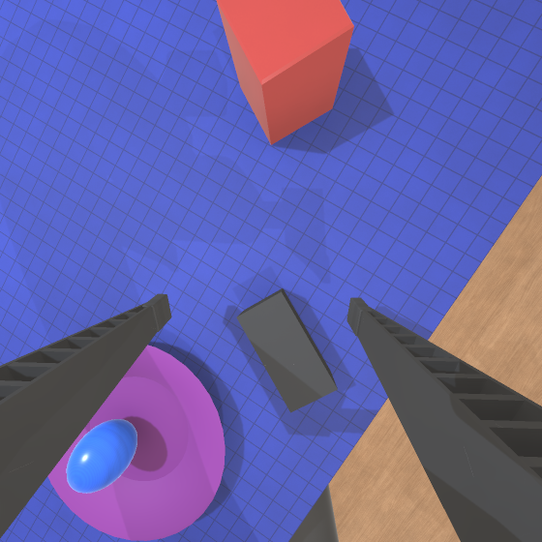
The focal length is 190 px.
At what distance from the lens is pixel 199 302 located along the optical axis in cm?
15.9

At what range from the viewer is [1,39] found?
172 mm

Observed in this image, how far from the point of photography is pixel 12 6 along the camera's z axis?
0.170 meters

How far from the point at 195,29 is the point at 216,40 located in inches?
0.77

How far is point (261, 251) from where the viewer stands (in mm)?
153

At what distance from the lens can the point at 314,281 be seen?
0.149 metres

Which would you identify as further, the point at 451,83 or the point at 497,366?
the point at 497,366

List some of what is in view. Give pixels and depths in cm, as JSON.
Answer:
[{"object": "block", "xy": [286, 350], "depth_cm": 12.9}, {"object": "plate", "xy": [163, 457], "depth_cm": 16.1}, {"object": "ball", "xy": [102, 456], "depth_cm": 13.0}, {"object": "cube", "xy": [287, 57], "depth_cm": 9.7}]

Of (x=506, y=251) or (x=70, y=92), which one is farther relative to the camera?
(x=506, y=251)

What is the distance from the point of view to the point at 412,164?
0.140m

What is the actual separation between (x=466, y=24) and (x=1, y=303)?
43.8cm

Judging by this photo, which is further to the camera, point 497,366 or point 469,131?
point 497,366

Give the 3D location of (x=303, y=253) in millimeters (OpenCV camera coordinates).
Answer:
(25, -14, 150)

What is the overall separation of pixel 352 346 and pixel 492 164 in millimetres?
162

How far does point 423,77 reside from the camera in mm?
138

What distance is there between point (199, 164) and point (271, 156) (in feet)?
0.192

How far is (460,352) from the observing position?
2.640 feet

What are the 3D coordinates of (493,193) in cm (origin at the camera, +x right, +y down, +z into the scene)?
(15.6, -5.5, 13.6)
